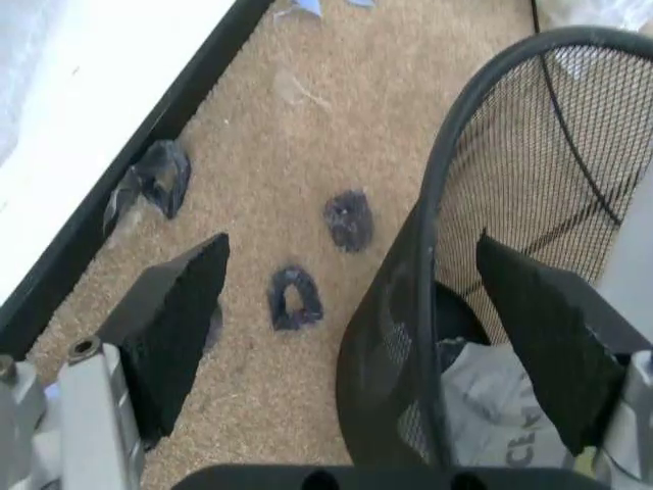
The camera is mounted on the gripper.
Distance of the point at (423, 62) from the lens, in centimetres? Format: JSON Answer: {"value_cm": 50.2}
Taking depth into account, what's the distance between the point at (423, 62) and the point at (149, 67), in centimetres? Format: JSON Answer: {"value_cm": 37.8}
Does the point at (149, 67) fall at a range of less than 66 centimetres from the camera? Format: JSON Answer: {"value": true}
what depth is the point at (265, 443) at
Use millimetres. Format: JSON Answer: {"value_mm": 332}
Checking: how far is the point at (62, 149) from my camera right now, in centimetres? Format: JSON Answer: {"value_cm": 26.7}
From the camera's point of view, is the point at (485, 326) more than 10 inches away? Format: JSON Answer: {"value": true}
